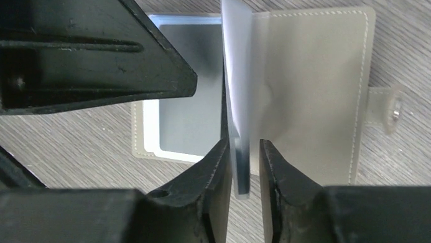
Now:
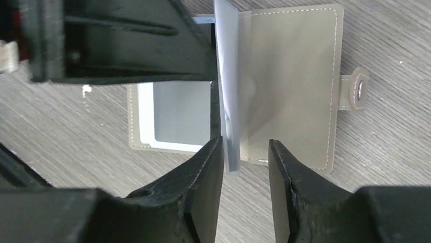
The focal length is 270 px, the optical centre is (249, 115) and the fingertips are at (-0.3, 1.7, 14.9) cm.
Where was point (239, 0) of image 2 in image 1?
out of view
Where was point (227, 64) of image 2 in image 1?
[236, 70]
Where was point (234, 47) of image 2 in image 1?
[246, 52]
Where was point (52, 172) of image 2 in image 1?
[51, 177]
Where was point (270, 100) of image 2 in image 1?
[287, 111]
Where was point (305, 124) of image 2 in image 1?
[325, 139]
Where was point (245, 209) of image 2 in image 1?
[254, 225]
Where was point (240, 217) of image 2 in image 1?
[249, 233]
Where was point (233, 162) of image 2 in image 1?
[242, 179]
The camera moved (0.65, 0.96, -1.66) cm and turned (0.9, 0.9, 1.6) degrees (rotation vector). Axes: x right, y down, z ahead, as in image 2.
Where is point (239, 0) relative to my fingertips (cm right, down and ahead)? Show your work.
Match in image 1: out of view, so can't triangulate
Estimated depth ≈ 18.9 cm
Right of the camera = (x - centre x) · depth / focal length = (239 - 249) · 18.9 / 270 = -0.7 cm
Down from the camera = (y - centre y) · depth / focal length = (0 - 115) · 18.9 / 270 = -8.1 cm
Offset = (right, down, depth) - fingertips = (-0.7, -8.1, 18.9) - (-0.3, 1.7, 14.9) = (-0.4, -9.8, 4.0) cm
Would closing now pinch that exact spot? no
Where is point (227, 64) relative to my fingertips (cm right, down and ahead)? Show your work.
Match in image 1: (236, 70)
Lens distortion: small
With the camera's turn undone = (236, 70) rotated by (-0.9, -0.9, -1.6) degrees = (231, 75)
Parallax in y = 75 - 64 = 11 px
Pixels from centre = 75 - 115 = -40 px
Depth = (focal length · move down - pixels from centre · move ahead) / parallax = (270 · 0.96 - (-40) · (-1.66)) / 11 = (259.2 - 66.4) / 11 = 192.8 / 11 = 17.5 cm
Right of the camera = (x - centre x) · depth / focal length = (227 - 249) · 17.5 / 270 = -1.4 cm
Down from the camera = (y - centre y) · depth / focal length = (64 - 115) · 17.5 / 270 = -3.3 cm
Offset = (right, down, depth) - fingertips = (-1.4, -3.3, 17.5) - (-0.3, 1.7, 14.9) = (-1.1, -5.0, 2.6) cm
Would closing now pinch that exact spot? no
